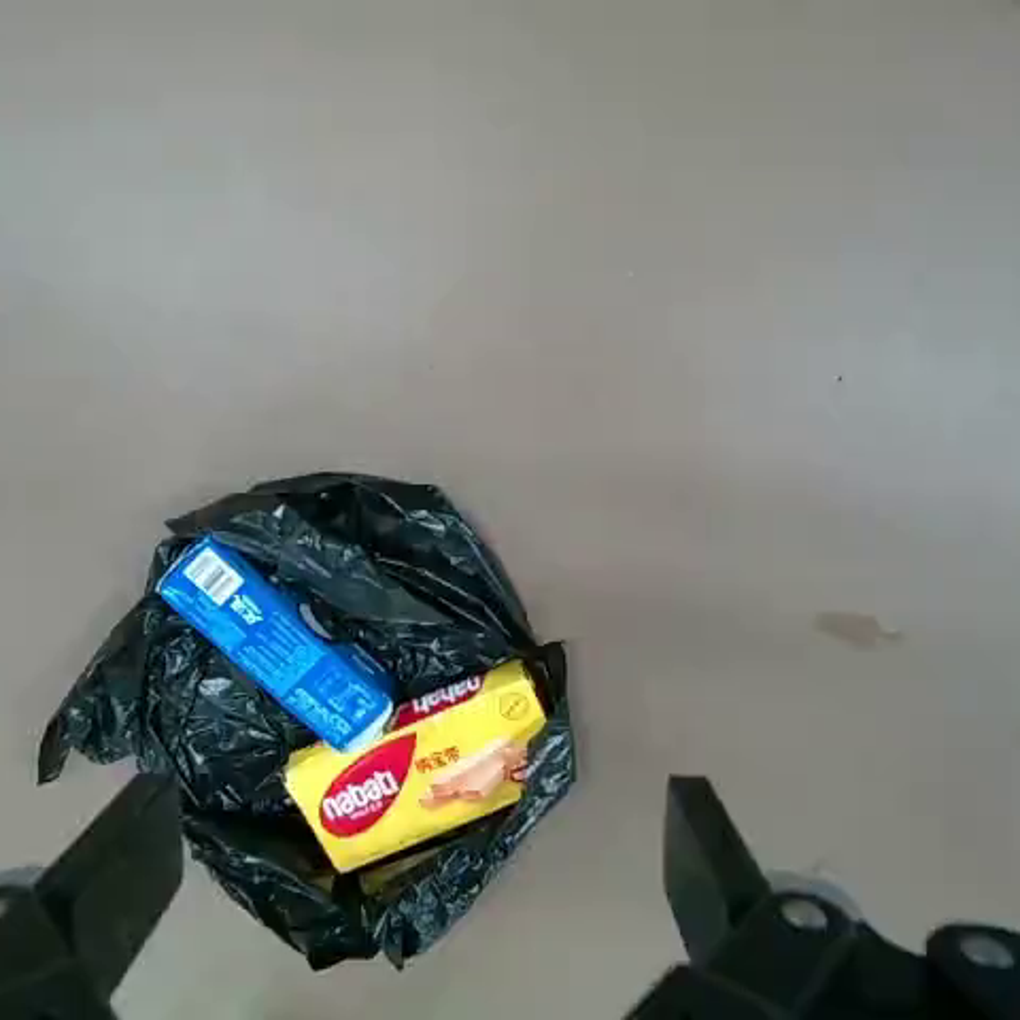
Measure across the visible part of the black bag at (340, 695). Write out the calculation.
Real span ≈ 32.3 cm
Endpoints: (217, 878), (461, 517)
Span in the image = √((461 - 217)² + (878 - 517)²) = 436 px
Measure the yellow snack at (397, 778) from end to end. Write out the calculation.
Real span ≈ 19.6 cm
Endpoints: (306, 817), (543, 718)
Span in the image = √((543 - 306)² + (817 - 718)²) = 257 px
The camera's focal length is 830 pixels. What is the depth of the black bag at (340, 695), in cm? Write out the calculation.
Depth = focal length · real span / span in the image = 830 · 32.3 / 436 = 61.5 cm
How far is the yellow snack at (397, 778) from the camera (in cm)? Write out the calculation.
Depth = focal length · real span / span in the image = 830 · 19.6 / 257 = 63.3 cm
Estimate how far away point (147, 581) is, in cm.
62.2
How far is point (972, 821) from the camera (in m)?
0.668
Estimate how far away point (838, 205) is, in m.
0.575
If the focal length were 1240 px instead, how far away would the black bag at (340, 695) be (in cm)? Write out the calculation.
Depth = focal length · real span / span in the image = 1240 · 32.3 / 436 = 91.9 cm
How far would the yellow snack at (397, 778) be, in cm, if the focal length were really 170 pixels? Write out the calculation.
Depth = focal length · real span / span in the image = 170 · 19.6 / 257 = 13.0 cm
